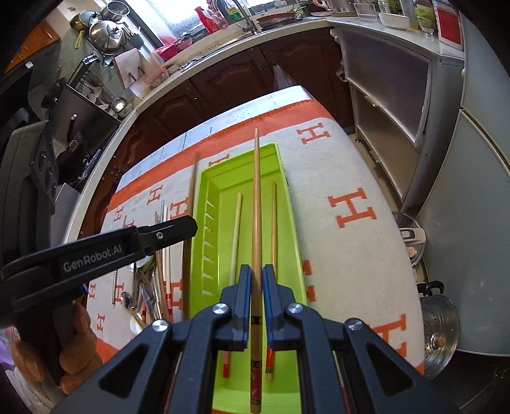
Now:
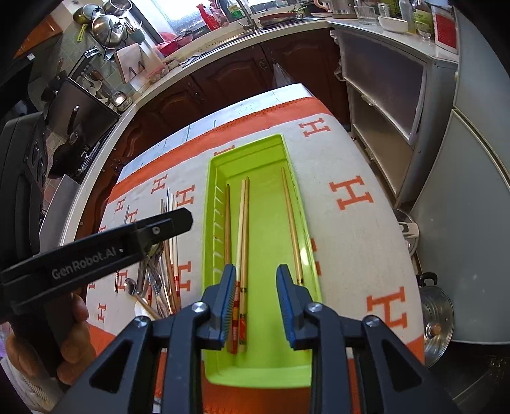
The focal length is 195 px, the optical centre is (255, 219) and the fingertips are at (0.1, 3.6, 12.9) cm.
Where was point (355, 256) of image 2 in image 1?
[353, 281]
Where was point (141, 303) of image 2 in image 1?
[136, 318]
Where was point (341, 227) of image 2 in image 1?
[340, 247]
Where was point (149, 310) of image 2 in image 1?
[142, 326]
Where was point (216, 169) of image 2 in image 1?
[208, 181]
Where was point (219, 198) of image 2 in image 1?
[210, 214]
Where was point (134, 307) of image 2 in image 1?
[130, 321]
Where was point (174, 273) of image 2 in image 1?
[166, 291]
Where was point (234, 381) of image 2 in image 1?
[224, 406]
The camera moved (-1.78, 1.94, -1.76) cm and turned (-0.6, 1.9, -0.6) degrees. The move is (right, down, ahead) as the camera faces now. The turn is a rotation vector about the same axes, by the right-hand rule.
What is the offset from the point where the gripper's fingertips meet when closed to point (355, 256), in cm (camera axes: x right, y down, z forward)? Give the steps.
In image 1: (353, 281)
Lens distortion: too large to triangulate
Estimated depth ≈ 19.1 cm
Right of the camera ≈ 10.9 cm
Down from the camera ≈ 4.1 cm
From the fingertips = (right, down, depth) − fingertips = (10.9, 4.1, 19.1) − (0.1, 3.6, 12.9) = (10.8, 0.5, 6.2) cm
If I closed now, would that point be between the fingertips? no
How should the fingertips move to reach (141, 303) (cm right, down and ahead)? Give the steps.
In image 1: (136, 318)
Lens distortion: too large to triangulate
Estimated depth ≈ 24.9 cm
Right of the camera ≈ -18.0 cm
Down from the camera ≈ 13.3 cm
From the fingertips = (right, down, depth) − fingertips = (-18.0, 13.3, 24.9) − (0.1, 3.6, 12.9) = (-18.1, 9.7, 12.0) cm
If I closed now, would that point be between the fingertips? no
